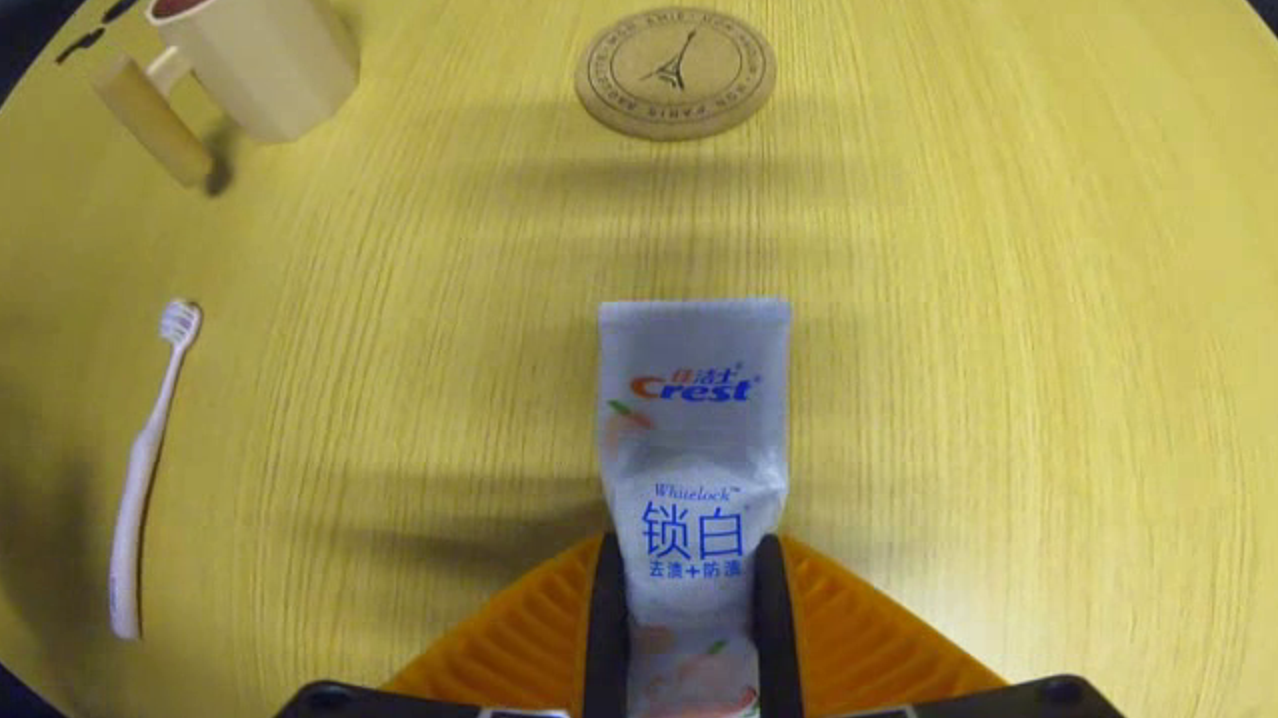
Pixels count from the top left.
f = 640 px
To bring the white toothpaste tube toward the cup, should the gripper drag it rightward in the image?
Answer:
no
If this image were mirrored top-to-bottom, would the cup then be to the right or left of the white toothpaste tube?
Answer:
left
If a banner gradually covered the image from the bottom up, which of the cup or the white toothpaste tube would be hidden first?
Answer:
the white toothpaste tube
